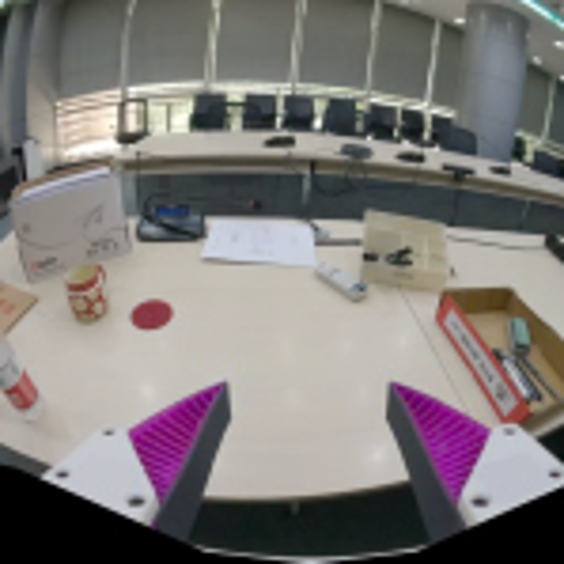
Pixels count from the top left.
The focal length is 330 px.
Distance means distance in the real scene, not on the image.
Q: How far would I have to move to get from pixel column 232, row 35 to pixel column 528, row 183 in a straight line?
A: 15.1 ft
Q: Is pixel column 293, row 444 at less than 3 ft from the camera? Return a boolean.
A: true
Q: Kindly provide the distance between pixel column 535, row 28 and pixel column 353, row 39.
A: 10.4 ft
Q: So how far away from us is pixel column 232, row 35 in this picture?
A: 13.3 ft
Q: Say which is more distant from the camera: pixel column 353, row 39 or pixel column 528, row 183.
A: pixel column 353, row 39
